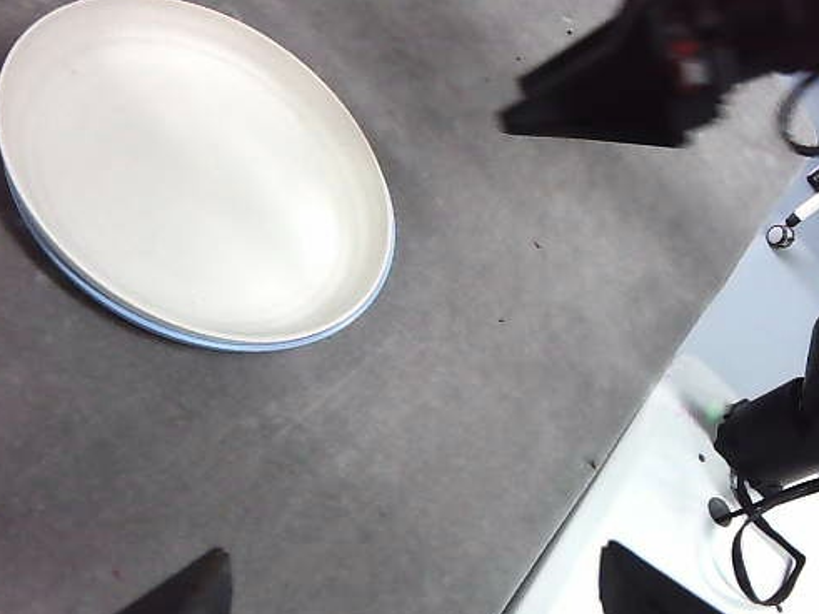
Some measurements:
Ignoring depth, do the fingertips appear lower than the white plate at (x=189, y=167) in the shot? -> yes
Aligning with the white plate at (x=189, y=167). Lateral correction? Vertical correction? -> left: 4.9 inches, then up: 1.5 inches
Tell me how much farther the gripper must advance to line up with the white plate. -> 12.6 inches
